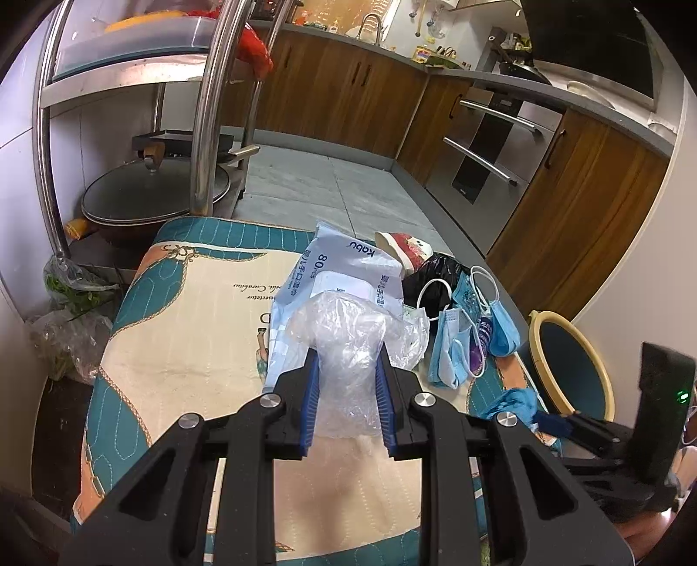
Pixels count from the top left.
Does the gap between the lens and the paper cup exceed 90 cm? Reply YES or NO.
NO

Find the wok lid and give the pixel.
column 157, row 191

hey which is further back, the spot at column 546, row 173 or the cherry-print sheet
cherry-print sheet not visible

depth of the steel rack at column 209, row 130
In centimetres, please.
26

